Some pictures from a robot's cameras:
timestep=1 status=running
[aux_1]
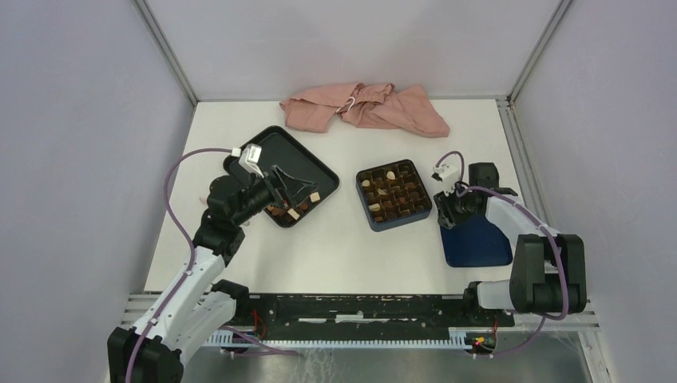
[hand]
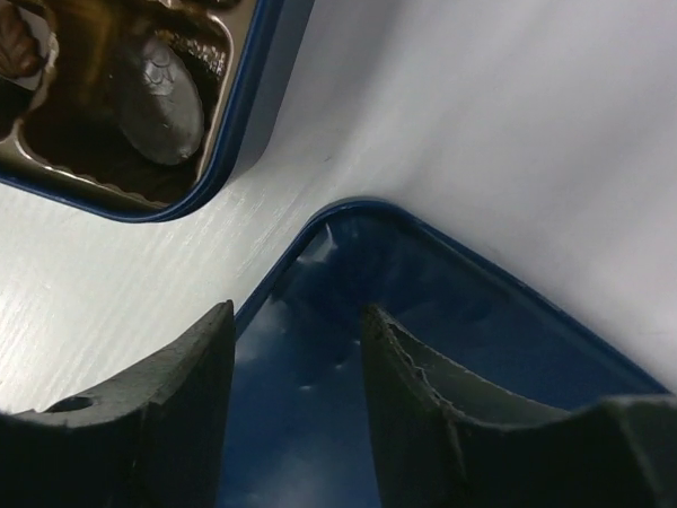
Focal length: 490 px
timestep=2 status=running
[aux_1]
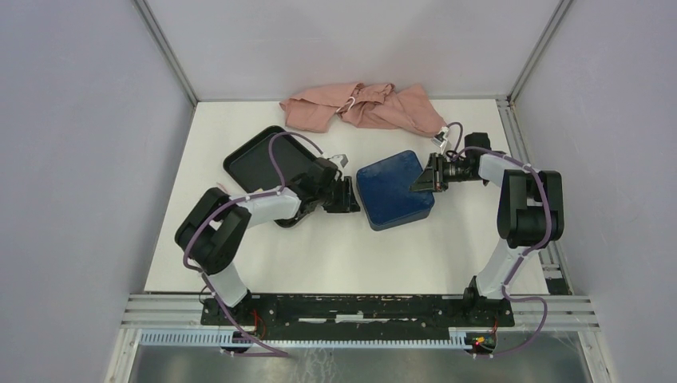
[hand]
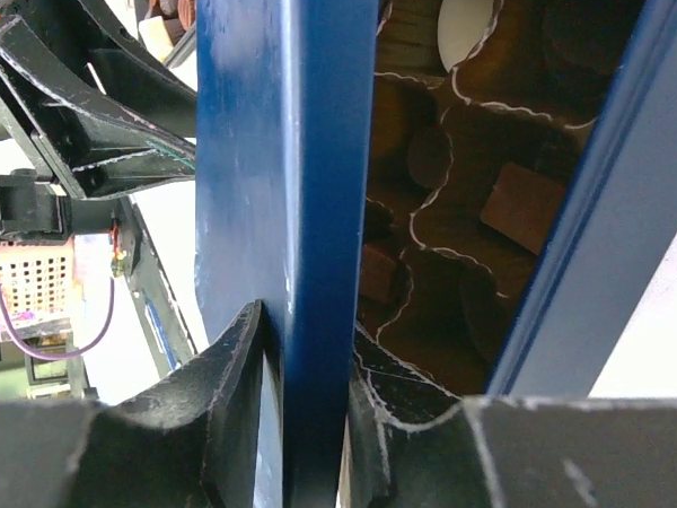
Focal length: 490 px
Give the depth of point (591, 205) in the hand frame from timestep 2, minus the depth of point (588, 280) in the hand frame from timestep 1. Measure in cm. -5.8 centimeters
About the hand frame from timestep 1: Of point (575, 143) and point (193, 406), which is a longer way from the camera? point (575, 143)
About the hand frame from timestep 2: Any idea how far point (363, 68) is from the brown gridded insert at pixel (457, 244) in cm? 9.3 centimeters
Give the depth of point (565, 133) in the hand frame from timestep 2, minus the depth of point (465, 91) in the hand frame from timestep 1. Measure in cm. -3.3 centimeters
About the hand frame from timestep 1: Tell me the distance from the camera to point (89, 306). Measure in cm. 17.2 centimeters
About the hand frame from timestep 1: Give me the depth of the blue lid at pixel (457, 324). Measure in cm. 16.8 centimeters
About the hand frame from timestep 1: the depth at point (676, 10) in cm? 14.1 centimeters
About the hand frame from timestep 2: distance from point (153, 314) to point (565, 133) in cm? 51.5 centimeters
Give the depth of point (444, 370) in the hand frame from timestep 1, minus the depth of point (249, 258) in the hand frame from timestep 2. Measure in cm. -4.0 centimeters
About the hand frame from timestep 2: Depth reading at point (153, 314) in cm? 54.5 centimeters
